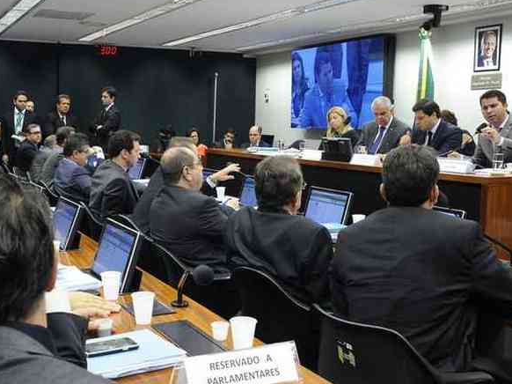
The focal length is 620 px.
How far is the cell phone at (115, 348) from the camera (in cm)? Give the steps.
Edge pixels: (85, 351), (137, 342)
Real span across the view ≈ 15.0 cm
Span in pixels = sqrt((137 - 85)^2 + (351 - 342)^2) = 53 px
Distance from the camera = focal length * real span / span in pixels = 620 * 15.0 / 53 = 175.5 cm
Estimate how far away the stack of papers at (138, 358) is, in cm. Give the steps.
Edge pixels: (87, 369), (183, 349)
Real span across the view ≈ 27.0 cm
Span in pixels = sqrt((183 - 87)^2 + (369 - 349)^2) = 98 px
Distance from the camera = focal length * real span / span in pixels = 620 * 27.0 / 98 = 170.8 cm
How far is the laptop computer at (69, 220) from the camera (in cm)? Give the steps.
Edge pixels: (68, 199), (63, 250)
Real span across the view ≈ 28.6 cm
Span in pixels = sqrt((68 - 63)^2 + (250 - 199)^2) = 51 px
Distance from the camera = focal length * real span / span in pixels = 620 * 28.6 / 51 = 347.7 cm
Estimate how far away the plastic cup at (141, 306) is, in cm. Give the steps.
Edge pixels: (143, 291), (143, 325)
Real span across the view ≈ 11.5 cm
Span in pixels = 325 - 291 = 34 px
Distance from the camera = focal length * real span / span in pixels = 620 * 11.5 / 34 = 209.7 cm
